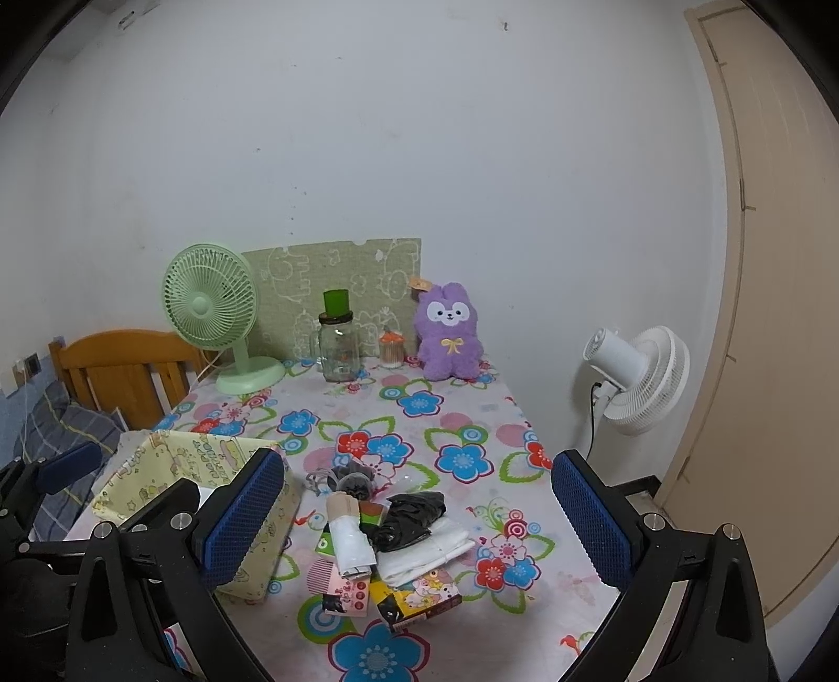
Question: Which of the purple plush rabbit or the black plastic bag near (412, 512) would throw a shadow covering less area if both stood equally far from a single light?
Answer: The black plastic bag

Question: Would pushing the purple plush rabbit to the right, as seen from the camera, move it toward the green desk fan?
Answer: No

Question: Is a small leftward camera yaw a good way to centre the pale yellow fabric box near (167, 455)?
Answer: Yes

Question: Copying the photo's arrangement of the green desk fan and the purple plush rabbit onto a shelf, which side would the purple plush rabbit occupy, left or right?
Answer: Right

